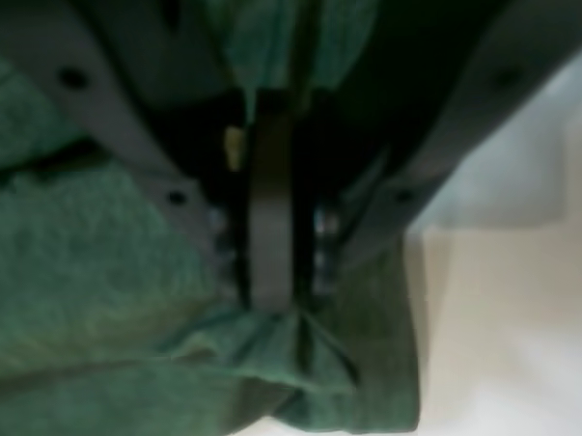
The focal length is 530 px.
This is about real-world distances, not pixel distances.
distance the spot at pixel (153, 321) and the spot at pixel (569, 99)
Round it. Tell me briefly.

Approximately 0.17 metres.

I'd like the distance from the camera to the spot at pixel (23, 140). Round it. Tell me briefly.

About 0.17 metres from the camera.

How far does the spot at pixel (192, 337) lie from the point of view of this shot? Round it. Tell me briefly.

Looks like 0.15 metres.

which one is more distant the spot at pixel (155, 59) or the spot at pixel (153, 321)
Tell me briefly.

Probably the spot at pixel (153, 321).

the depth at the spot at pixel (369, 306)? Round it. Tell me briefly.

0.16 metres from the camera.

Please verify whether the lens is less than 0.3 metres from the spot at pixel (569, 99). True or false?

true

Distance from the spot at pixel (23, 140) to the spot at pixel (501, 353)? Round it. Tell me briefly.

That's roughly 0.17 metres.

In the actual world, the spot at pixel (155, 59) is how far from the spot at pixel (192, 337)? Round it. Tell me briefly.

About 0.10 metres.

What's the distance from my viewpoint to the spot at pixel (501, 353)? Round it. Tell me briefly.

That's 0.18 metres.

